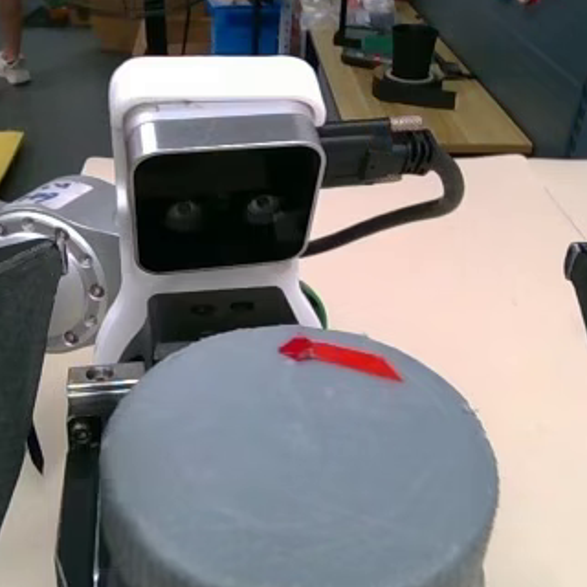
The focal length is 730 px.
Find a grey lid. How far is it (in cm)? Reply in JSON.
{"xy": [299, 509], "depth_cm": 6.8}
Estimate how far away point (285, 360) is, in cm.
8.7
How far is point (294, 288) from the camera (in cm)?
18.8
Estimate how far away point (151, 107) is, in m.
0.15
